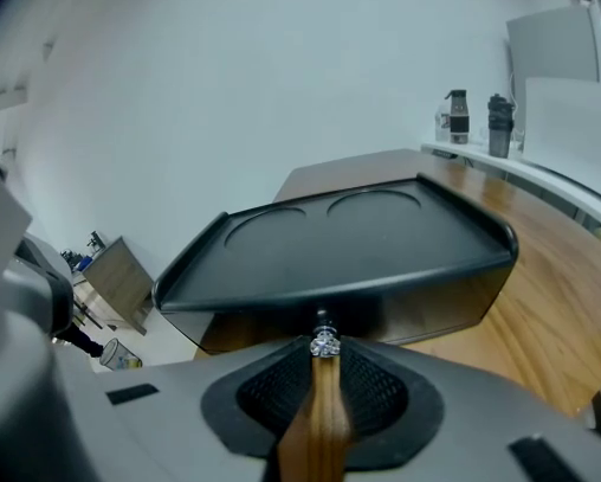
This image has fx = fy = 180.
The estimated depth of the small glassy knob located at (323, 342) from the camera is 10 centimeters.
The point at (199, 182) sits 96 centimeters from the camera.
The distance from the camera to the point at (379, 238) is 11 centimeters.
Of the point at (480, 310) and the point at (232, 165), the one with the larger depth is the point at (232, 165).
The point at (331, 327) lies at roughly 11 centimeters from the camera.
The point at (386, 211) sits 14 centimeters from the camera.
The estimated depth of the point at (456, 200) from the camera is 11 centimeters.
